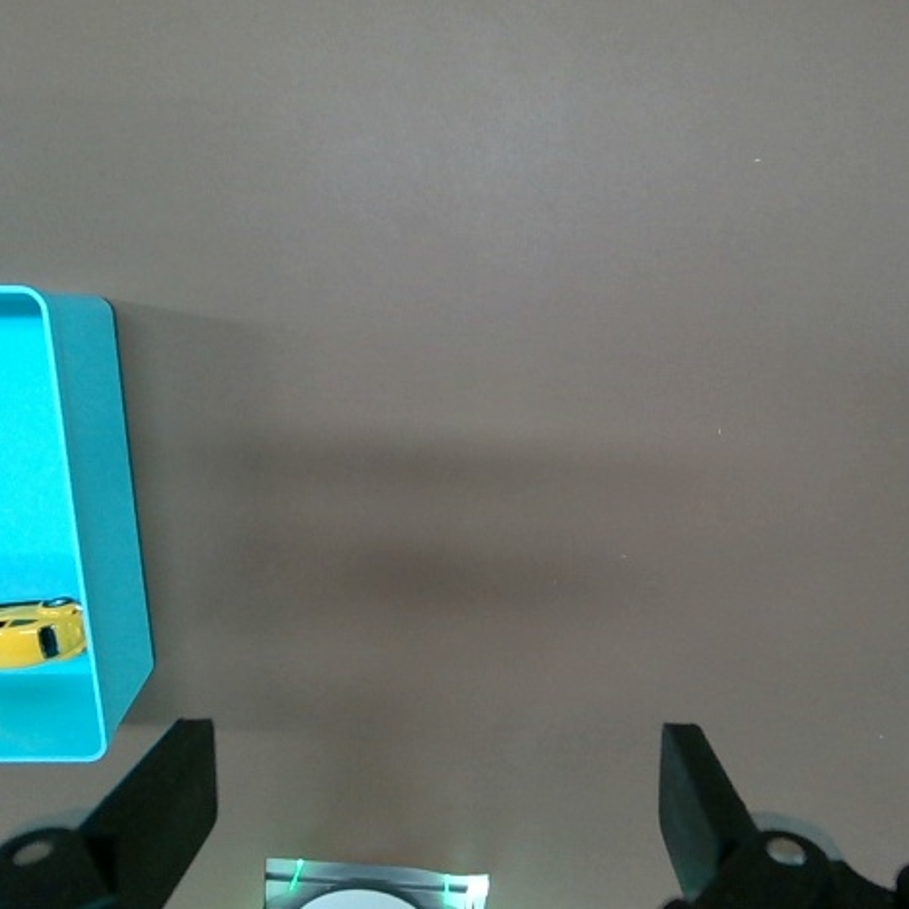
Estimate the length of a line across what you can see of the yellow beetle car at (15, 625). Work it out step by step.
True span ≈ 4.9 cm
Edge pixels: (13, 603), (19, 667)
Apparent span = √((19 − 13)² + (667 − 603)²) = 64 px
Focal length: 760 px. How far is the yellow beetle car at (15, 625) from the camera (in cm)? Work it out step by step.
Distance from the camera = focal length × true span / apparent span = 760 × 4.9 / 64 = 58.2 cm
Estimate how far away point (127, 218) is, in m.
0.53
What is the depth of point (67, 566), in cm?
58.8
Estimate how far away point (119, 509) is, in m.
0.54
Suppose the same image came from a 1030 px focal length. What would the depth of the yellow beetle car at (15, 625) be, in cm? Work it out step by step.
Distance from the camera = focal length × true span / apparent span = 1030 × 4.9 / 64 = 78.9 cm
